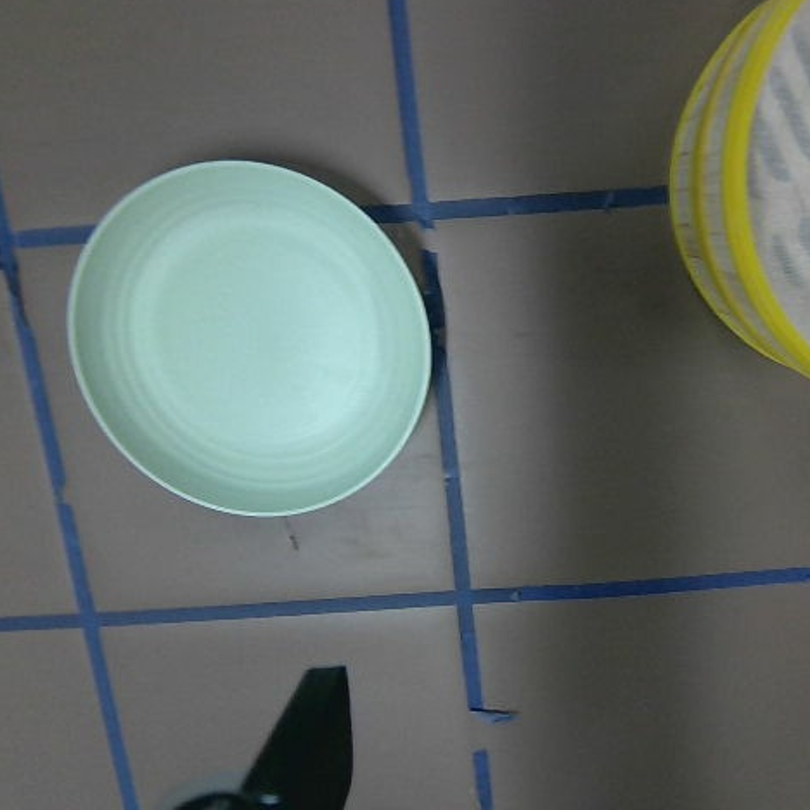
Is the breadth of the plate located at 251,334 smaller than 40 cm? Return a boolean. True
